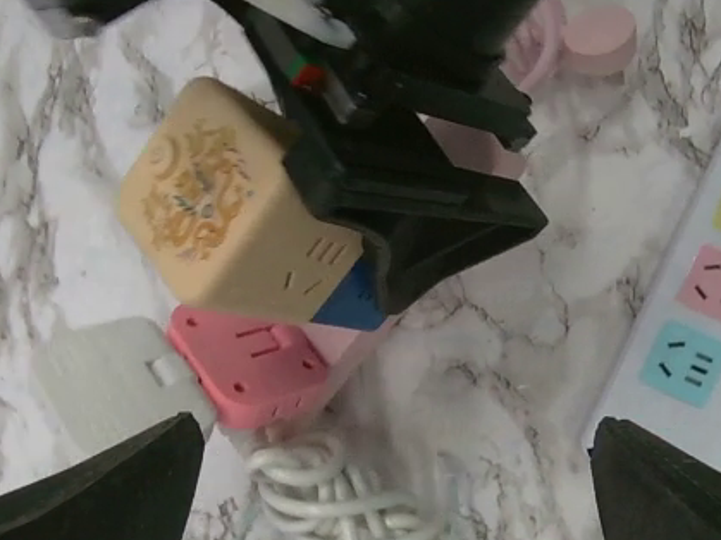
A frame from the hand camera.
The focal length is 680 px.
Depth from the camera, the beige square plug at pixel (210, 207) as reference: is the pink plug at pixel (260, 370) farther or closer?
farther
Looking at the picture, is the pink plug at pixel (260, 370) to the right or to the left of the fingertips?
left
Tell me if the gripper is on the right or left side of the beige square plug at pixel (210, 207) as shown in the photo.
right
